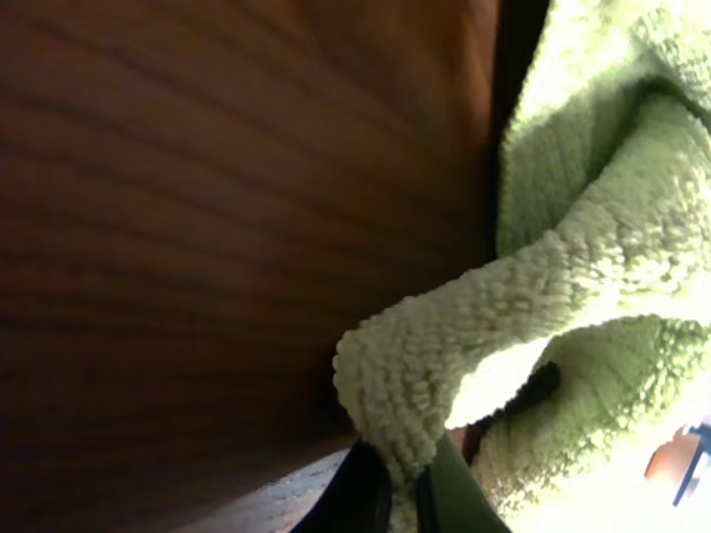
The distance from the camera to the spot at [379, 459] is 7.3 cm.
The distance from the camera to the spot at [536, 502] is 11.7 cm.
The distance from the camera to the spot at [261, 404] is 7.5 cm.
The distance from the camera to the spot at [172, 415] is 6.3 cm.
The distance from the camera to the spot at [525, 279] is 8.1 cm.
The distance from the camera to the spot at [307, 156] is 6.3 cm.
